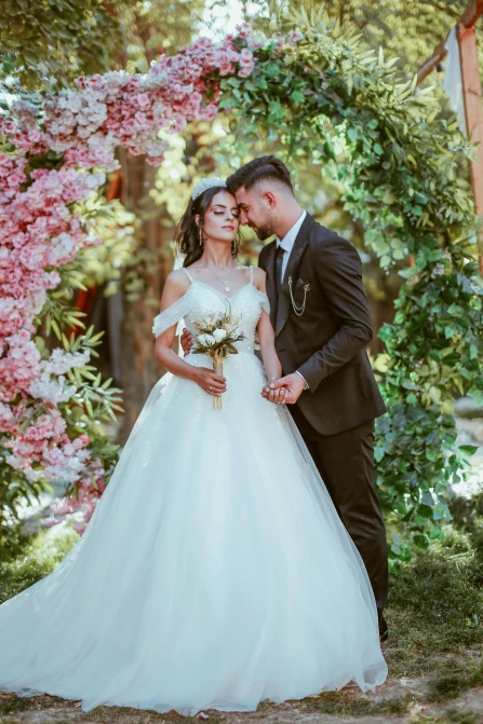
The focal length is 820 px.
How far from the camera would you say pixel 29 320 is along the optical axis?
15.3 ft

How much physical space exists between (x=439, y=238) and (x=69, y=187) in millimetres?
2144

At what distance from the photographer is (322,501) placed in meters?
3.71

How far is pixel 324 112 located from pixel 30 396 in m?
2.34

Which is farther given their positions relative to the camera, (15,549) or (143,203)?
(143,203)

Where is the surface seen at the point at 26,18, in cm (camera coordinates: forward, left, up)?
(529, 140, 223)

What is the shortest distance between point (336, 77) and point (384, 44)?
15.0 ft

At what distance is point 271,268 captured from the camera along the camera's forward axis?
4037 mm

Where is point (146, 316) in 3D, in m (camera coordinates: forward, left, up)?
(8.86, 1.03, 0.49)

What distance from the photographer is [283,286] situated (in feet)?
12.9

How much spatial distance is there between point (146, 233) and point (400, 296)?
181 inches

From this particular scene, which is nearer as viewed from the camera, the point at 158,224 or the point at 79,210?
the point at 79,210

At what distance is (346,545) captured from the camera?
3.66 metres

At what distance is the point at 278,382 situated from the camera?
3.56m

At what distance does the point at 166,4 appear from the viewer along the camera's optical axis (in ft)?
26.9

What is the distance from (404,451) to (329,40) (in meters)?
2.34

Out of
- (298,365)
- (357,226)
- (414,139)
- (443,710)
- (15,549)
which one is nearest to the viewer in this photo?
(443,710)

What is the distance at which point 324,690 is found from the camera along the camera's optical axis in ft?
10.5

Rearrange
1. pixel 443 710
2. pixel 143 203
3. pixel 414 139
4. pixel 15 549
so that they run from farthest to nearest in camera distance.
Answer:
pixel 143 203 → pixel 15 549 → pixel 414 139 → pixel 443 710

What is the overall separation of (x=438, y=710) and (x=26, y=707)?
5.18 feet

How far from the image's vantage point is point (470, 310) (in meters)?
4.65

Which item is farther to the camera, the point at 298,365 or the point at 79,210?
the point at 79,210

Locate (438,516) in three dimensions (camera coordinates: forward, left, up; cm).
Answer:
(456, -110, -86)
